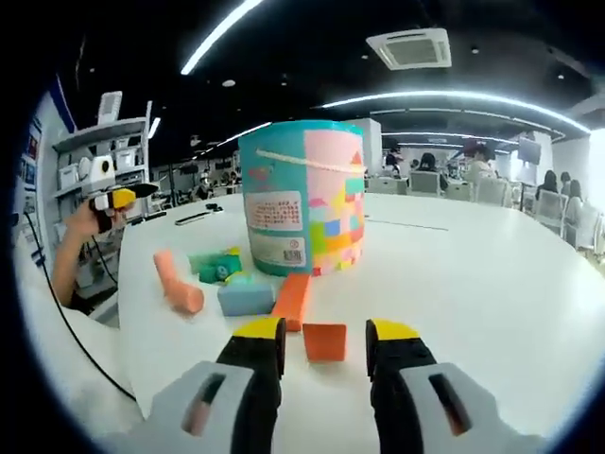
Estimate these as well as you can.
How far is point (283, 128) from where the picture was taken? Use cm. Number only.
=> 21
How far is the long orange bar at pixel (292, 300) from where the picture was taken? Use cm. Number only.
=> 19
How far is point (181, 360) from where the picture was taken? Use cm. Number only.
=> 12
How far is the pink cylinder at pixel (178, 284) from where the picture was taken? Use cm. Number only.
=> 19
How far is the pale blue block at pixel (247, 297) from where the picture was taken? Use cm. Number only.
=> 18
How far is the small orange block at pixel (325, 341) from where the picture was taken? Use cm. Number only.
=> 13
